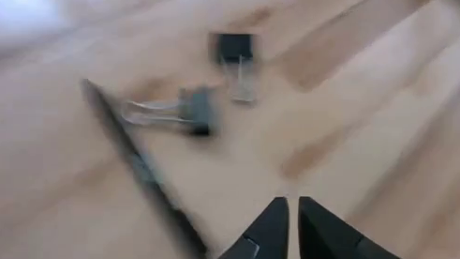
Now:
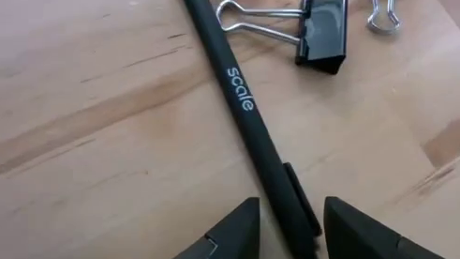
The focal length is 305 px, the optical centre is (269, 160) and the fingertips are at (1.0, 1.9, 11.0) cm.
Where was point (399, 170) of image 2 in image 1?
[264, 187]
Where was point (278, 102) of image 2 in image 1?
[178, 161]
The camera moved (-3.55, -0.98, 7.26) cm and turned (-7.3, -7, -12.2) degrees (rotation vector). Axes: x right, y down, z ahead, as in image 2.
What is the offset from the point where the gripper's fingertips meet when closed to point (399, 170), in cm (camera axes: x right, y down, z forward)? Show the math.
Match in image 1: (264, 187)
Lens distortion: small
Without the rotation = (264, 187) rotated by (7.3, 7, 12.2) degrees = (300, 151)
Disparity in x = 300 - 399 = -99 px
Pixels from centre = 300 - 269 = 31 px
Depth = (focal length · move right - pixels from centre · move ahead) / disparity = (305 · (-3.55) - 31 · 7.26) / (-99) = (-1082.75 - 225.06) / (-99) = -1307.81 / (-99) = 13.2 cm
Right of the camera = (x - centre x) · depth / focal length = (399 - 269) · 13.2 / 305 = 5.6 cm
Down from the camera = (y - centre y) · depth / focal length = (170 - 160) · 13.2 / 305 = 0.4 cm
Offset = (right, down, depth) - fingertips = (5.6, 0.4, 13.2) - (1.0, 1.9, 11.0) = (4.6, -1.5, 2.2) cm
Is that point where the fingertips would close? no
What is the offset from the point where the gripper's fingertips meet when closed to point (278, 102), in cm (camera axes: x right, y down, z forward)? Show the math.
Match in image 1: (178, 161)
Lens distortion: small
Without the rotation = (178, 161) rotated by (7.3, 7, 12.2) degrees = (222, 108)
Disparity in x = 222 - 278 = -56 px
Pixels from centre = 222 - 269 = -47 px
Depth = (focal length · move right - pixels from centre · move ahead) / disparity = (305 · (-3.55) - (-47) · 7.26) / (-56) = (-1082.75 - (-341.22)) / (-56) = -741.53 / (-56) = 13.2 cm
Right of the camera = (x - centre x) · depth / focal length = (278 - 269) · 13.2 / 305 = 0.4 cm
Down from the camera = (y - centre y) · depth / focal length = (102 - 160) · 13.2 / 305 = -2.5 cm
Offset = (right, down, depth) - fingertips = (0.4, -2.5, 13.2) - (1.0, 1.9, 11.0) = (-0.6, -4.4, 2.2) cm
Is that point where the fingertips would close? no
